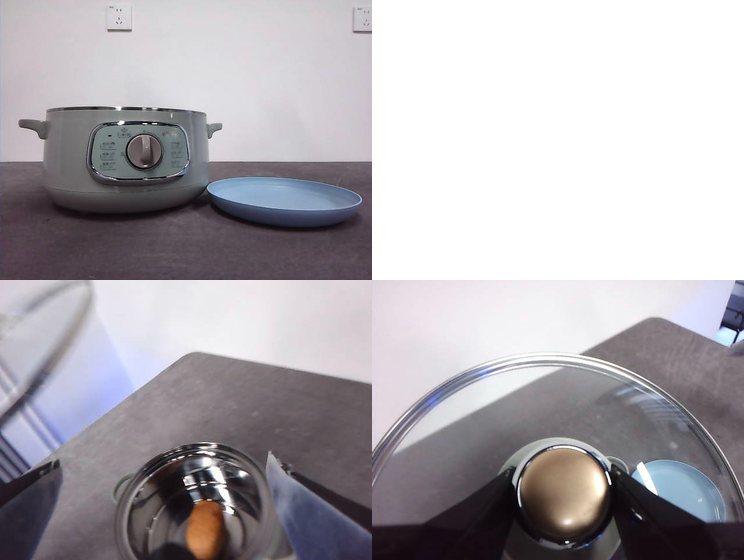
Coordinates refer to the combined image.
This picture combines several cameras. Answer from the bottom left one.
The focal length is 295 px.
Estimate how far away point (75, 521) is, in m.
0.66
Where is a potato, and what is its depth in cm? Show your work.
Pixel: (206, 530)
Opposite edges: (187, 530), (225, 536)
Size in the image = √((225 − 187)² + (536 − 530)²) = 38 px
True size ≈ 5.6 cm
Depth = focal length × true size / size in the image = 295 × 5.6 / 38 = 43.5 cm
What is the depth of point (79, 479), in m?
0.76
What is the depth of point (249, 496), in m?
0.47
